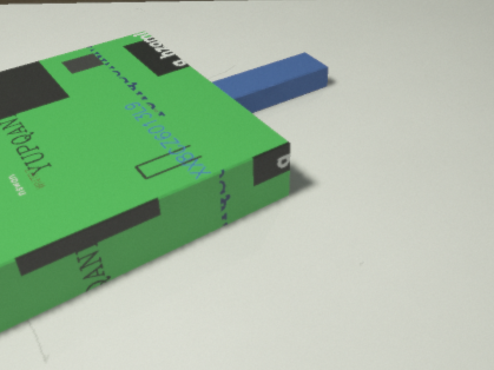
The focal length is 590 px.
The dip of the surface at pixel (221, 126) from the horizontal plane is 0°.
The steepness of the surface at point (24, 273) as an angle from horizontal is 90°.
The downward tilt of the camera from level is 40°.
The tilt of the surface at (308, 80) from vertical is 1°.
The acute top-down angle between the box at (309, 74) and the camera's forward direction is 58°.
